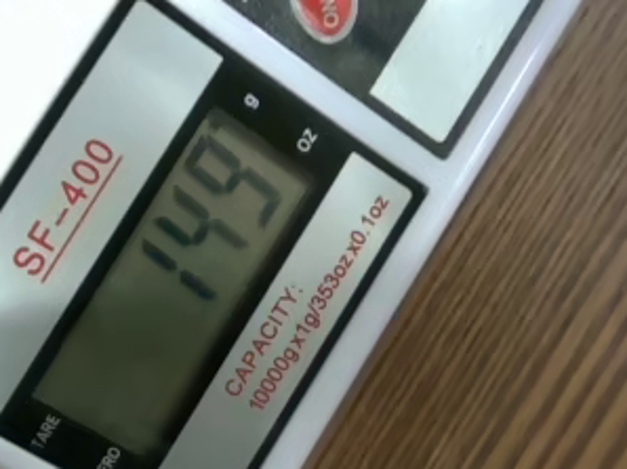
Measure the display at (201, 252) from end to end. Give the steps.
Physical span ≈ 5.1 cm
Opposite edges: (90, 431), (269, 145)
Span in the image = √((269 − 90)² + (431 − 145)²) = 337 px
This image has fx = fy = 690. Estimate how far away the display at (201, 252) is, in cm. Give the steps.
Depth = focal length × physical span ÷ span in the image = 690 × 5.1 ÷ 337 = 10.4 cm
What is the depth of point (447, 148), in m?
0.111
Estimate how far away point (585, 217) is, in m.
0.131
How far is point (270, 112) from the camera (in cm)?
10.5
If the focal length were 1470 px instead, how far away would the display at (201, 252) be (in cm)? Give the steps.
Depth = focal length × physical span ÷ span in the image = 1470 × 5.1 ÷ 337 = 22.2 cm
